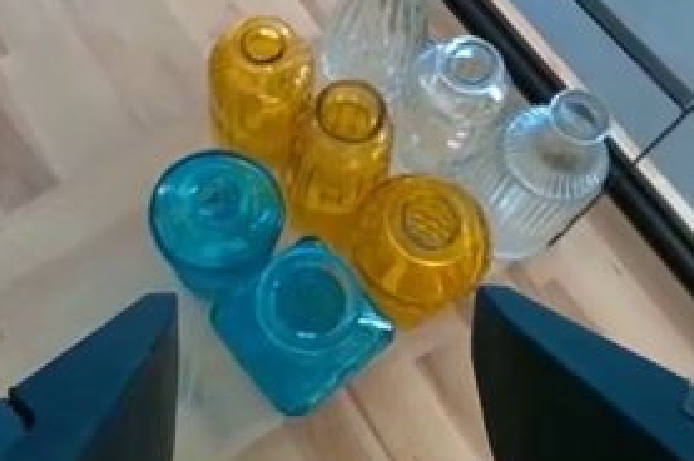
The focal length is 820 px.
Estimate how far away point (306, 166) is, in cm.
43.3
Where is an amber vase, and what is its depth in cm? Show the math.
Pixel: (339, 164)
Edges: (295, 139), (382, 180)
Span in the image = √((382 - 295)² + (180 - 139)²) = 96 px
Physical span ≈ 5.0 cm
Depth = focal length · physical span / span in the image = 820 · 5.0 / 96 = 42.7 cm
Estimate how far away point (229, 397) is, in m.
0.460
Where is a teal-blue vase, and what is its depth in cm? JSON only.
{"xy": [304, 331], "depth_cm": 35.0}
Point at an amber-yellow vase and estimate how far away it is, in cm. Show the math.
Pixel: (422, 236)
Edges: (379, 186), (457, 297)
Span in the image = √((457 - 379)² + (297 - 186)²) = 136 px
Physical span ≈ 6.7 cm
Depth = focal length · physical span / span in the image = 820 · 6.7 / 136 = 40.4 cm
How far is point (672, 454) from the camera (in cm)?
6.3
